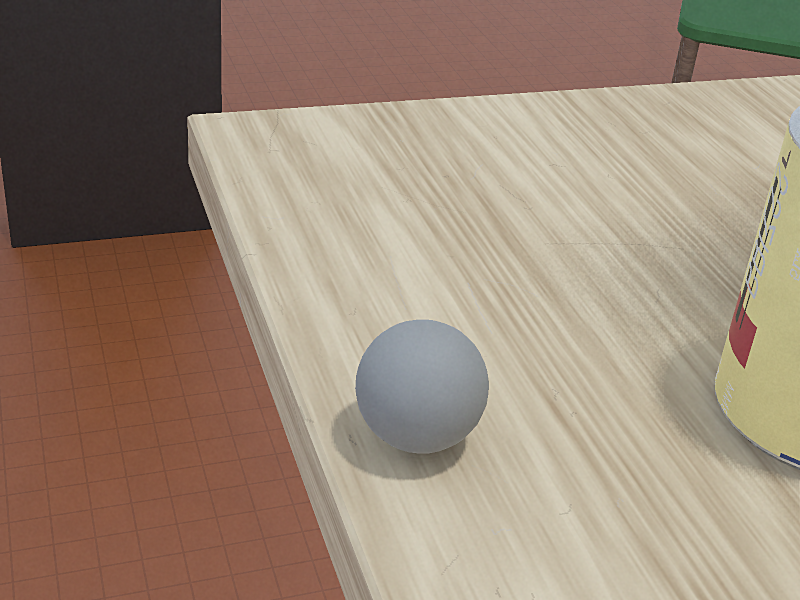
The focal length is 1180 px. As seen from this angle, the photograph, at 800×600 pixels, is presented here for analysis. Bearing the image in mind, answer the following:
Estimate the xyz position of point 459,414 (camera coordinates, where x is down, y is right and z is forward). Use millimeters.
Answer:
(35, 18, 362)

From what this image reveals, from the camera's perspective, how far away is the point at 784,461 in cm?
38.9

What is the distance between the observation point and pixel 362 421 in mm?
395

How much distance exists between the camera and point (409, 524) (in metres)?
0.357

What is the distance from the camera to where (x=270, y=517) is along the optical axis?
1638 mm

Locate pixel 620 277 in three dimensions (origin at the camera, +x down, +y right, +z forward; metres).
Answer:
(-0.009, 0.090, 0.483)

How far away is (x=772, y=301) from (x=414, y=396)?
4.63 inches

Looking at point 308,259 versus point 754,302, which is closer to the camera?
point 754,302

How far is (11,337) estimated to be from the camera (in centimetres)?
193.0

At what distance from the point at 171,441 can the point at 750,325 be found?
1.454 metres

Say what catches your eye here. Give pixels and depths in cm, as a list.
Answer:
- ball (422, 386): 35.7 cm

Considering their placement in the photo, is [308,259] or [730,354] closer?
[730,354]

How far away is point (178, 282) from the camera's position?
2100 mm

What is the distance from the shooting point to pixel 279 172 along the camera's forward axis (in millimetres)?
535

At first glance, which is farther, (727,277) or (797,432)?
(727,277)

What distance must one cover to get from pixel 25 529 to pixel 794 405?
1.388m

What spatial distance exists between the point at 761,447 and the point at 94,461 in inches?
56.61

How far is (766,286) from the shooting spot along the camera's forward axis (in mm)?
375
